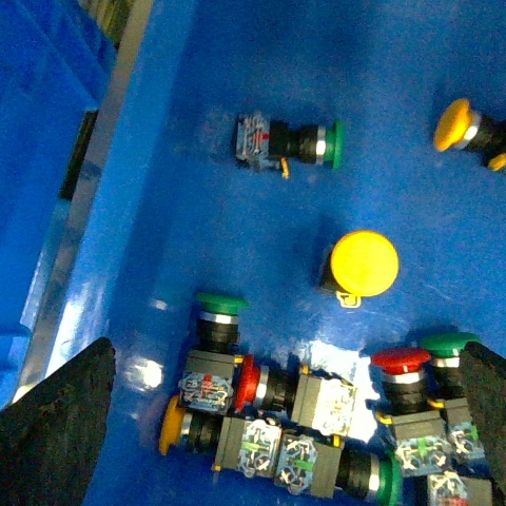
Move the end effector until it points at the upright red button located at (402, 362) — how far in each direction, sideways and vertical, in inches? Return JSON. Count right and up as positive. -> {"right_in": 3.5, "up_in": -4.5}
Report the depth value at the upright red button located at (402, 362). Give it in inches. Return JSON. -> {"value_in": 10.1}
